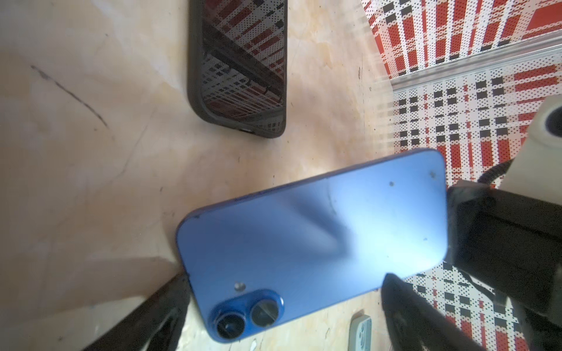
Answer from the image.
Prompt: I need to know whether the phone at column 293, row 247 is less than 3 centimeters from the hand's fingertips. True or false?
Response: True

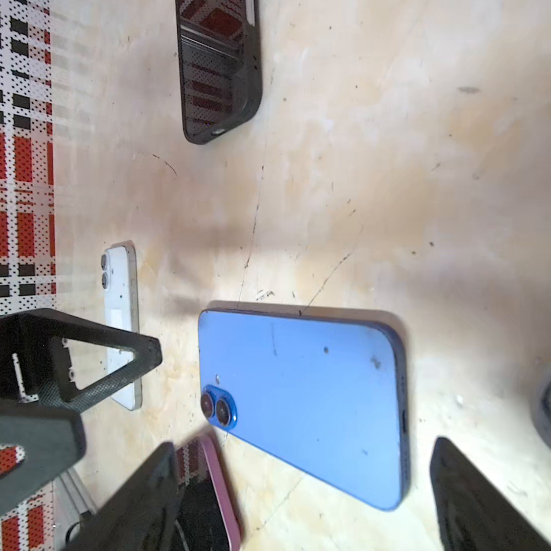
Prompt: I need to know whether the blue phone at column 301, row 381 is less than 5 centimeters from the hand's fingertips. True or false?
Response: False

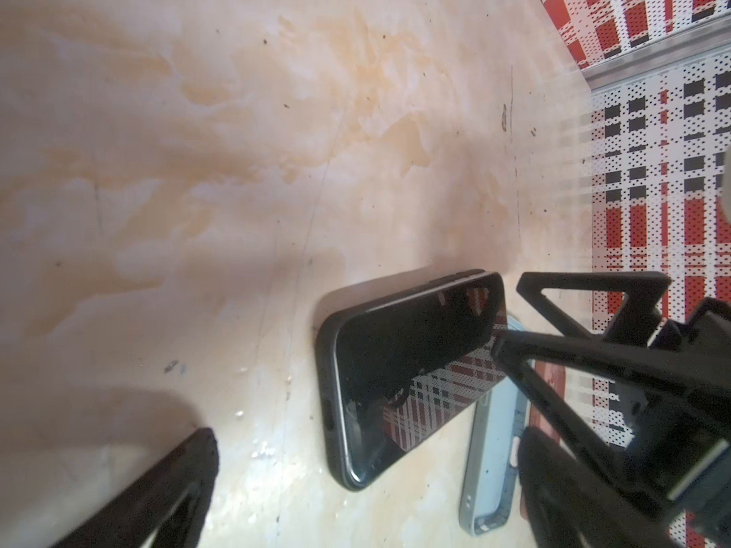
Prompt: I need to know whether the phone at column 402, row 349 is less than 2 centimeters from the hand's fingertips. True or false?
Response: False

